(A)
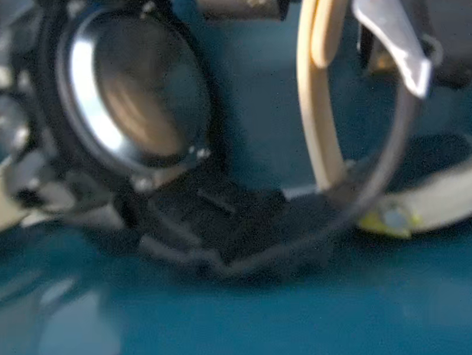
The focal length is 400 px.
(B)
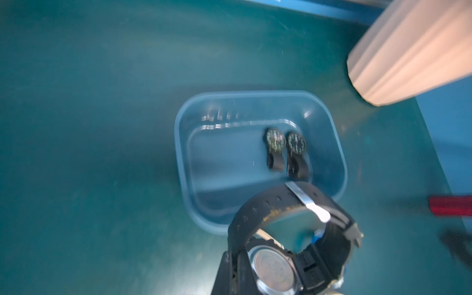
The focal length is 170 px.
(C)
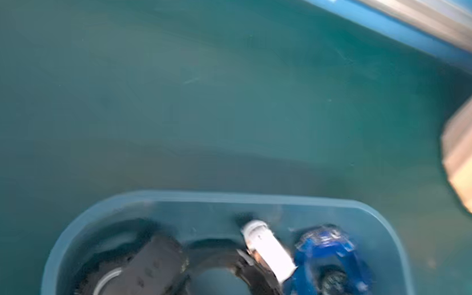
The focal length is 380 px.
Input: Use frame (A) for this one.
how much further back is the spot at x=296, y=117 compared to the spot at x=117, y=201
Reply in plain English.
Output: My estimate is 29mm.
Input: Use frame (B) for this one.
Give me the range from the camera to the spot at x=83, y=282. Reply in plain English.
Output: Around 191mm.
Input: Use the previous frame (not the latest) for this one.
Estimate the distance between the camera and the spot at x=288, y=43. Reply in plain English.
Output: Maybe 363mm.
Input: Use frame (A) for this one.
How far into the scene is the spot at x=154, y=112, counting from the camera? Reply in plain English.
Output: Roughly 85mm.
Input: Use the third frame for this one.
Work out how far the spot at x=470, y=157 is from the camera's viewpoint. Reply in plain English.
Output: Approximately 397mm.
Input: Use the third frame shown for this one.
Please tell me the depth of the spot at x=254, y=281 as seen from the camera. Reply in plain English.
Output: Somewhere near 281mm.
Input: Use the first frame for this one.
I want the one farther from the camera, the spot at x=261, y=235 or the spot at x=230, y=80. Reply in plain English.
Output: The spot at x=230, y=80 sits farther back.
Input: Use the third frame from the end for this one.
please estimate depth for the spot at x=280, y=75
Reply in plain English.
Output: 105mm from the camera.
